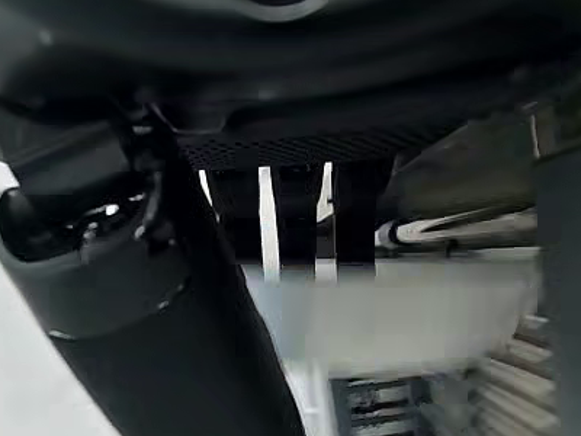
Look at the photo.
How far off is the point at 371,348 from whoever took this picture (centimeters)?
Roughly 14.1 cm.

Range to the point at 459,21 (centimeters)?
About 5.0 cm.

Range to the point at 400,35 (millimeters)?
50 mm or so.

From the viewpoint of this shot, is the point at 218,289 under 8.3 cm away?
yes

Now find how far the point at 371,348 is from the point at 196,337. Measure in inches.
Close to 3.7 in.

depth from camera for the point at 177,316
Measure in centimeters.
The camera is 5.8 cm from the point at 177,316.

